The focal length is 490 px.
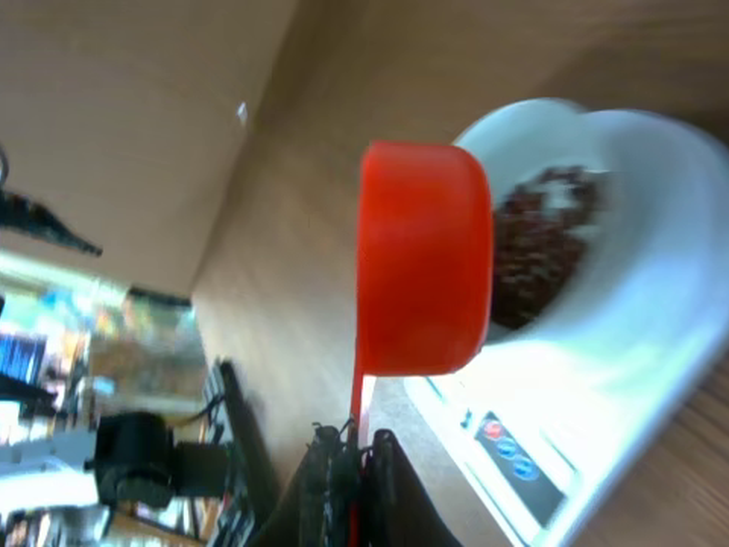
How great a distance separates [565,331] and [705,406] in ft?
0.227

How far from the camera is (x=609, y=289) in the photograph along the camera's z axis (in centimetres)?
21.1

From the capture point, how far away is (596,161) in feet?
0.787

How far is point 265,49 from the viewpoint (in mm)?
923

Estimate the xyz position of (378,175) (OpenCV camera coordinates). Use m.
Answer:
(0.003, -0.022, 0.111)

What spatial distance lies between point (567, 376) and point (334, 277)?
0.321 m

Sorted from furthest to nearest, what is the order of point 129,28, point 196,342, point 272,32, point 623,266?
point 196,342
point 272,32
point 129,28
point 623,266

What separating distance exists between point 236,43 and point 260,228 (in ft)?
1.254

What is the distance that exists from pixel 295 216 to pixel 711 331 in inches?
20.95

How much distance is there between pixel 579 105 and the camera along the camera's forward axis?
12.47 inches

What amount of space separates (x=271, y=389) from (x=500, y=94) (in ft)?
1.369

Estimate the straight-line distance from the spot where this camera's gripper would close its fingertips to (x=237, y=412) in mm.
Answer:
591

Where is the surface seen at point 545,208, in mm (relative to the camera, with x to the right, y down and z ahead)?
(96, -34, 260)

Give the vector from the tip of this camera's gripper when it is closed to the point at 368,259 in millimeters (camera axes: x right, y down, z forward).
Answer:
(1, -38, 10)

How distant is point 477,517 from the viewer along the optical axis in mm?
304

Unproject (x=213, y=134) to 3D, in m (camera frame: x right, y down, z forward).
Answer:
(-0.293, -0.270, 0.954)

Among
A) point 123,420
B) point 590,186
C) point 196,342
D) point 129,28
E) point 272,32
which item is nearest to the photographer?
point 590,186

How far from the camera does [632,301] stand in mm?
215

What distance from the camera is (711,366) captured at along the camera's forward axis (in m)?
0.219

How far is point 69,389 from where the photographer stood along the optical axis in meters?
2.362

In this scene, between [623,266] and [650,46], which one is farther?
[650,46]

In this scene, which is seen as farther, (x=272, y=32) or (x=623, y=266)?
(x=272, y=32)

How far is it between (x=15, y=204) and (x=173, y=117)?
2.161 feet

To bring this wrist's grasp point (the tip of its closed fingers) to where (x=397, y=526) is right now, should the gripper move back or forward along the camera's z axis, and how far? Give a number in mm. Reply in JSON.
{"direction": "back", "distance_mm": 36}

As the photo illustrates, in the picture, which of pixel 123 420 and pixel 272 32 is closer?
pixel 123 420

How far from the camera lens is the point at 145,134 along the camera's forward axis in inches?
35.72

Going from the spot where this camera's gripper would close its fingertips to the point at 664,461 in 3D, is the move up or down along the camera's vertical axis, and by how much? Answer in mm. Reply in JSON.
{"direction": "down", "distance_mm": 52}
